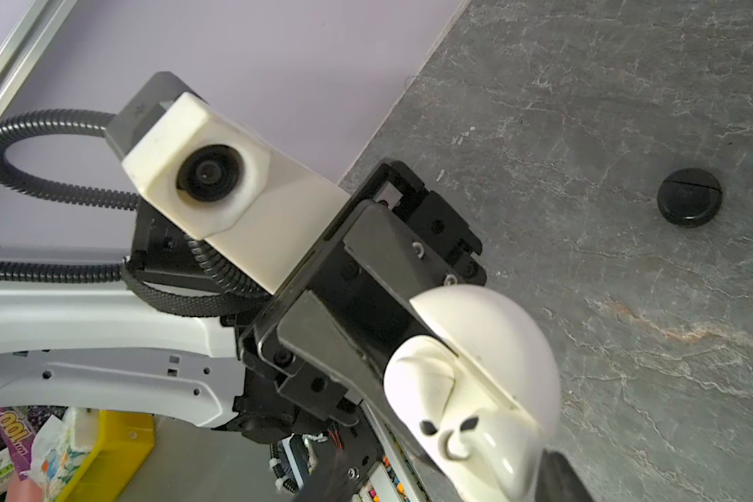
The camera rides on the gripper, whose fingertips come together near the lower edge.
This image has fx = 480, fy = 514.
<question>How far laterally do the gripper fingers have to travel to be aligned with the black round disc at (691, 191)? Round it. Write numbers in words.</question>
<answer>Right: twenty-one centimetres</answer>
